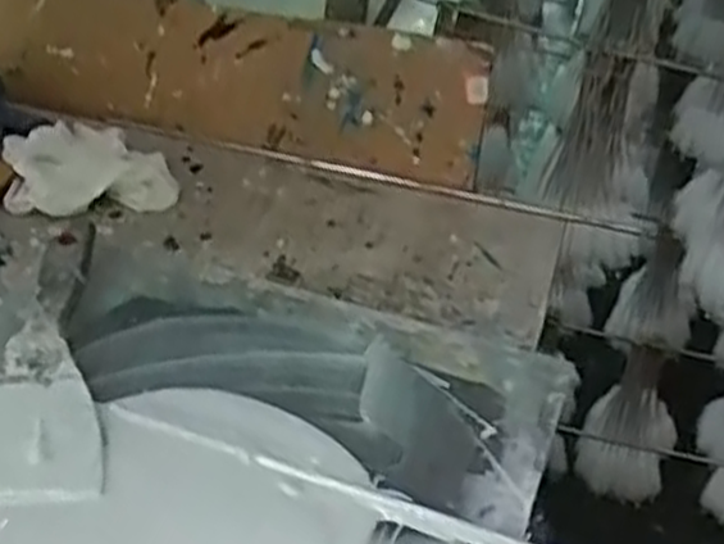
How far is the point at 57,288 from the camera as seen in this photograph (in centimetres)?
59.2

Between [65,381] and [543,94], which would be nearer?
[65,381]

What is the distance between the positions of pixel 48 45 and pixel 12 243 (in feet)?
0.620

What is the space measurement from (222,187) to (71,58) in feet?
0.535

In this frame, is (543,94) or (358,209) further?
(543,94)

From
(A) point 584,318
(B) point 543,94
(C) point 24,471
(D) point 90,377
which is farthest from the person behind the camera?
(B) point 543,94

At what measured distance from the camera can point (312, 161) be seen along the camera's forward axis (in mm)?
762

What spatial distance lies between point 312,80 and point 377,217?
11.2 cm

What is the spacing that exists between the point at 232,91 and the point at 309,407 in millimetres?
288

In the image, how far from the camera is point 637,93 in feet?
4.590

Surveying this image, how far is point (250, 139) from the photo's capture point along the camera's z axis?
770 millimetres

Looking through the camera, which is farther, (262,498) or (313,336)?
(313,336)

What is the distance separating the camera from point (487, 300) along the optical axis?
661mm

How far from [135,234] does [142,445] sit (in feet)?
0.650

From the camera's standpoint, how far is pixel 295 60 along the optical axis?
2.382ft

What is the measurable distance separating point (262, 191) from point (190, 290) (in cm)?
12.3

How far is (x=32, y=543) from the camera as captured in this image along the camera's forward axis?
0.485 m

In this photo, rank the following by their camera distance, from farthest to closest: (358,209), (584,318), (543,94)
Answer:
(543,94), (584,318), (358,209)

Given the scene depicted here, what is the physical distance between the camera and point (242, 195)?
73.1 cm

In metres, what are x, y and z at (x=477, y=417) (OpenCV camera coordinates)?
(0.066, 0.083, 0.575)

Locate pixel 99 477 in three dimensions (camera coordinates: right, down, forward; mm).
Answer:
(-134, 105, 513)

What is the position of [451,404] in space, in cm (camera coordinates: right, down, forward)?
(5.2, 7.6, 57.8)

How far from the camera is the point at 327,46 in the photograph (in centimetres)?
71.3
